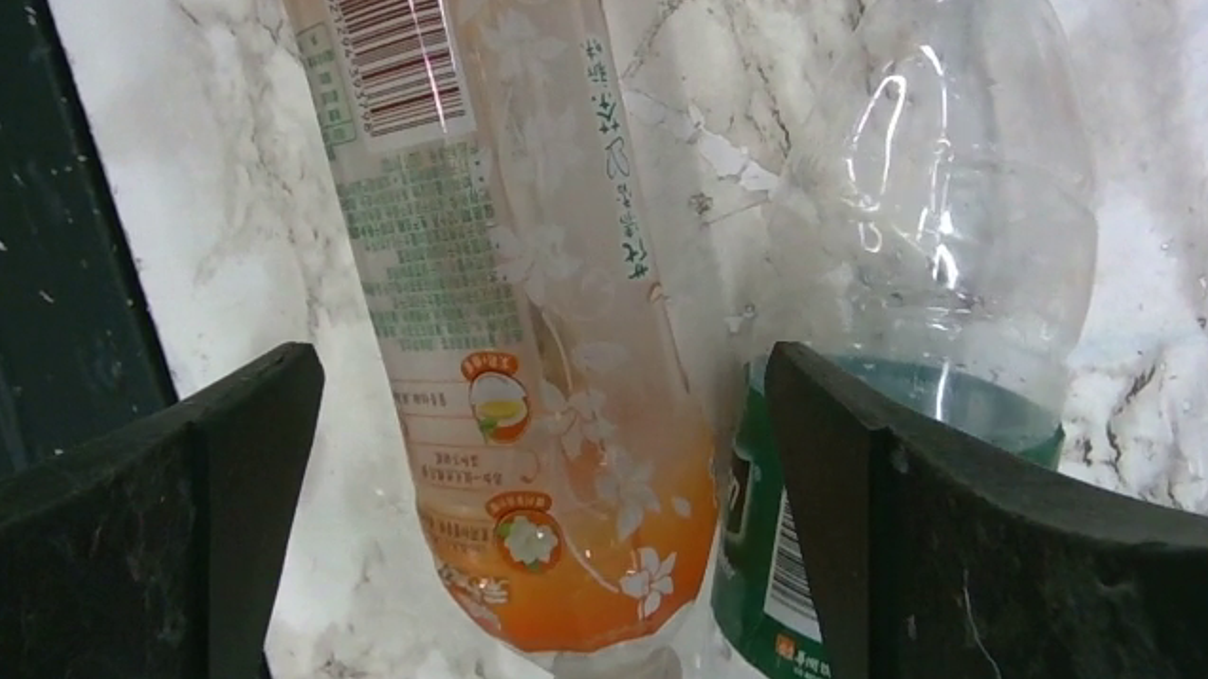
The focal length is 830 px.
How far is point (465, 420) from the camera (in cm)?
15.0
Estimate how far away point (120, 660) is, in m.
0.08
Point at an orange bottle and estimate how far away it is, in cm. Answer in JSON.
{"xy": [495, 232], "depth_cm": 14.1}
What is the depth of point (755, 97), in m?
0.19
